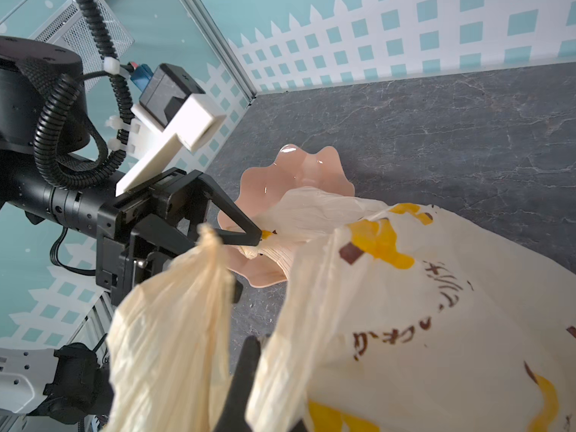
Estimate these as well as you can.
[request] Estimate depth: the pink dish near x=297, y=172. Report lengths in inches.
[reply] Approximately 19.0 inches.
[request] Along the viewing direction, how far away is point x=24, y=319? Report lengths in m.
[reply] Approximately 0.540 metres.
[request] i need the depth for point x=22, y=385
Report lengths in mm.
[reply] Approximately 298 millimetres.
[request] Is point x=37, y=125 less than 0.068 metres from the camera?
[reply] No.
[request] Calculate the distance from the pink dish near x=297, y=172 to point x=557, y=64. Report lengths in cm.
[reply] Approximately 38.7 centimetres.
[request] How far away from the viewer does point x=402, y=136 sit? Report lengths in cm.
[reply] Approximately 45.0 centimetres.
